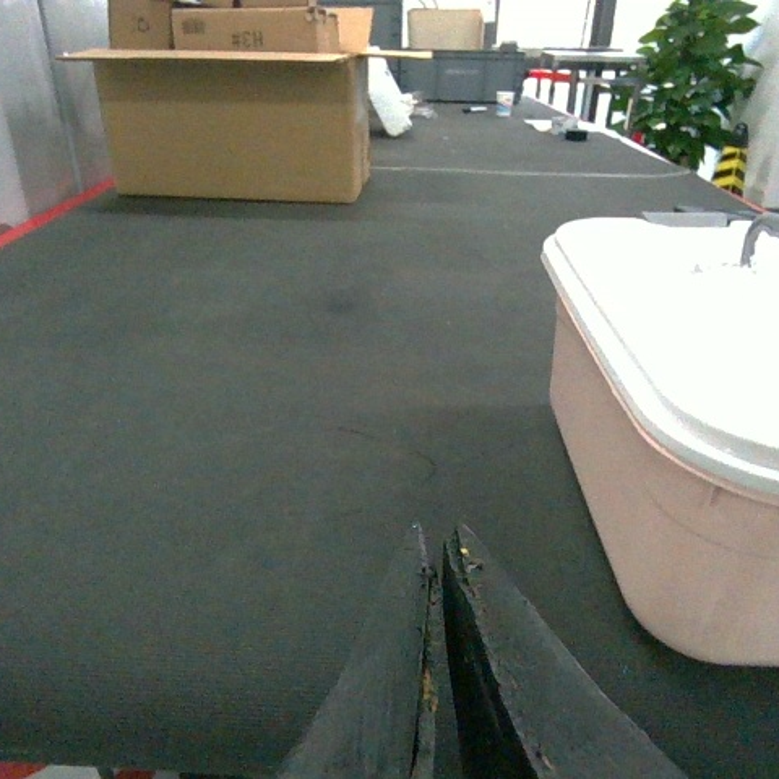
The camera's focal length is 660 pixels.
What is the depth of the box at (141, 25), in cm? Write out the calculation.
Real span ≈ 10.6 cm
Opposite edges: (109, 25), (171, 25)
Span in pixels = 171 - 109 = 62 px
Depth = focal length × real span / span in pixels = 660 × 10.6 / 62 = 112.8 cm
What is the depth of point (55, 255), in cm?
93.1
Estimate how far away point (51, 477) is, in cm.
47.9
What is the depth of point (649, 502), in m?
0.32
